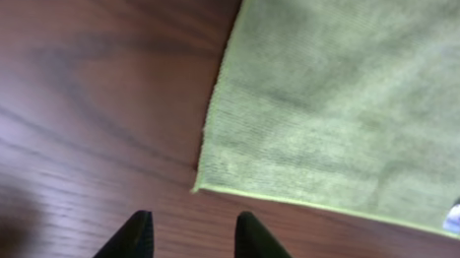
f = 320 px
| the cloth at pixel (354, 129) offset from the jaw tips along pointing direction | 0.136 meters |
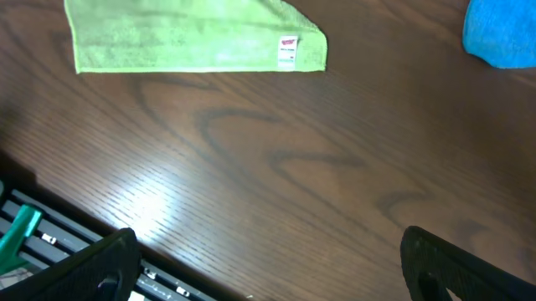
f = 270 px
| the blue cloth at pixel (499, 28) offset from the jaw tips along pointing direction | 0.285 meters |
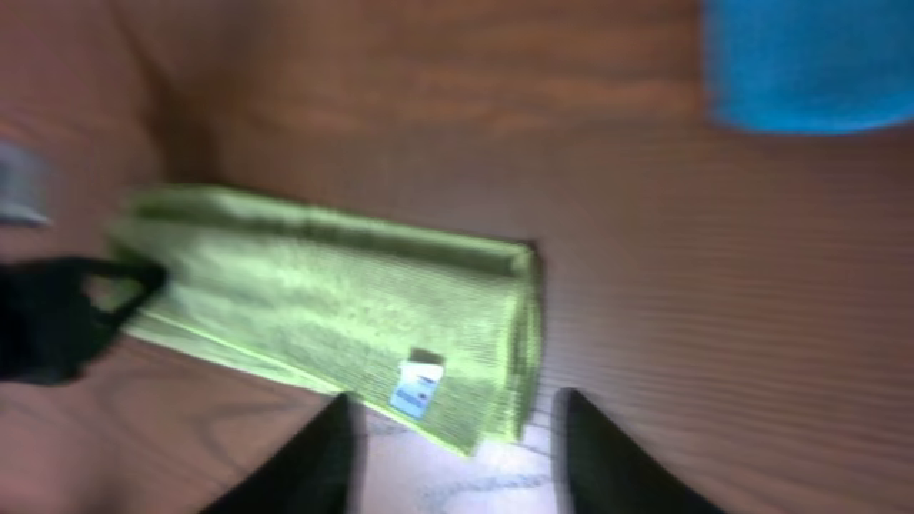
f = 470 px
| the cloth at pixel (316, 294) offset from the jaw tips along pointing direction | 0.181 meters |
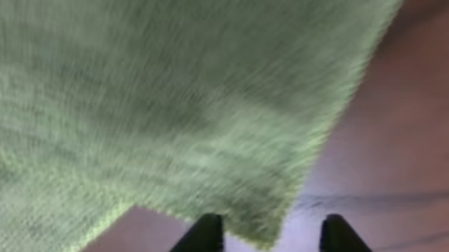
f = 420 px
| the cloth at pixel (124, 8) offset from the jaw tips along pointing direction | 0.041 meters |
